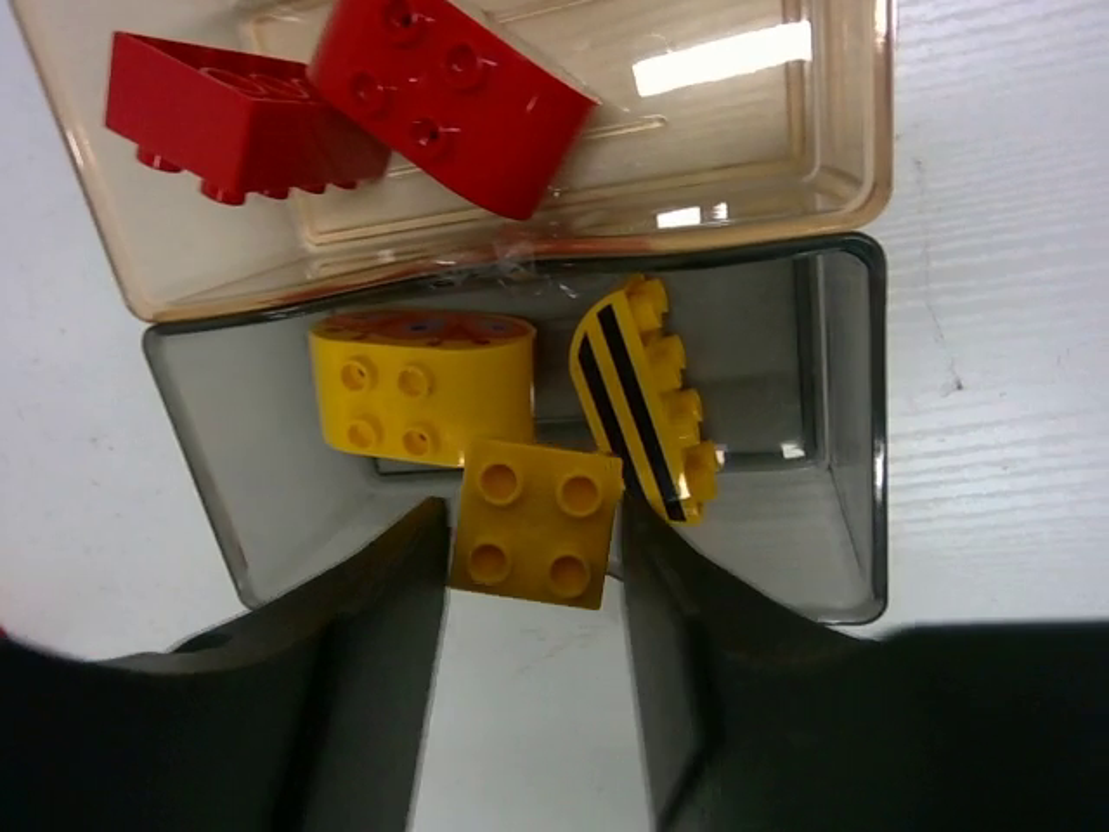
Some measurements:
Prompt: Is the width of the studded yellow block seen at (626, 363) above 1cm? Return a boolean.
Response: True

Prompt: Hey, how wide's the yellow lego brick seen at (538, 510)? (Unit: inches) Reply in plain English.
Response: To grasp the yellow lego brick seen at (538, 510), the gripper must open about 1.2in.

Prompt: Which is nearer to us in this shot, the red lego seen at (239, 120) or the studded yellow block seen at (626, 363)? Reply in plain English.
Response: Comparing the red lego seen at (239, 120) and the studded yellow block seen at (626, 363), the smaller distance from the camera belongs to the red lego.

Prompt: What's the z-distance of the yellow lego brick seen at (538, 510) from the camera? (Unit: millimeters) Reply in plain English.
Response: The yellow lego brick seen at (538, 510) has a depth from the camera of 136mm.

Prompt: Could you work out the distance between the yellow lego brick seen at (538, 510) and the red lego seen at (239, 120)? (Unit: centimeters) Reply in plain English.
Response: The direct distance between the yellow lego brick seen at (538, 510) and the red lego seen at (239, 120) works out to 9.6cm.

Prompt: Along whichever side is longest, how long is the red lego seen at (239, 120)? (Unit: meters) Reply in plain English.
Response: In the real world, the longest dimension of the red lego seen at (239, 120) is about 0.067m.

